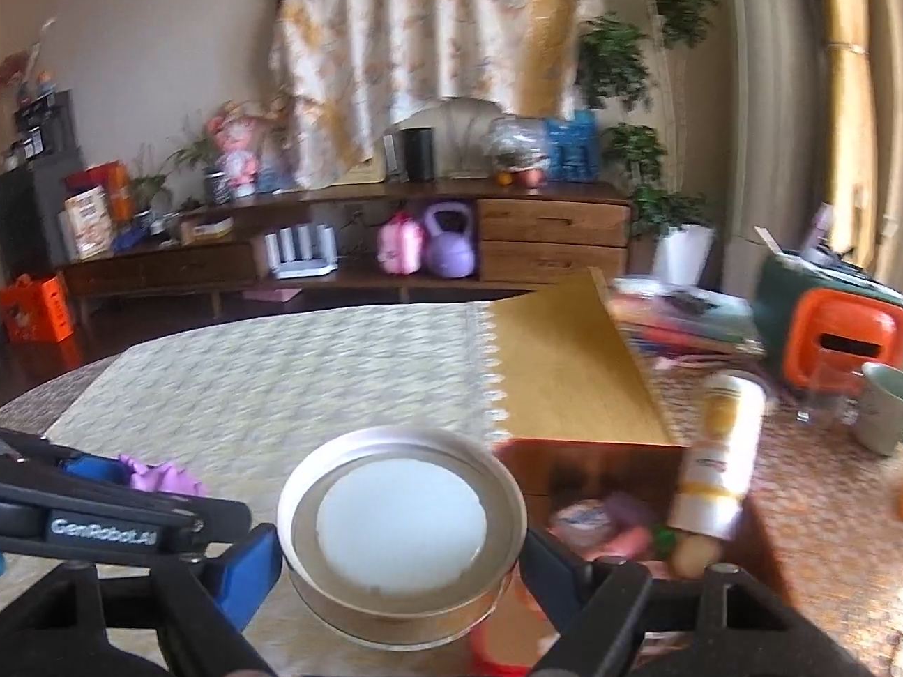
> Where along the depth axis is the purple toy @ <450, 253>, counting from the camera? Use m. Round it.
1.70
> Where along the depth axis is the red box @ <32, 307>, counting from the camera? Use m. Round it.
2.02
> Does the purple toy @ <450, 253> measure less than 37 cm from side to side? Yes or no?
yes
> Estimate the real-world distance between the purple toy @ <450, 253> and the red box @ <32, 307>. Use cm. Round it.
200
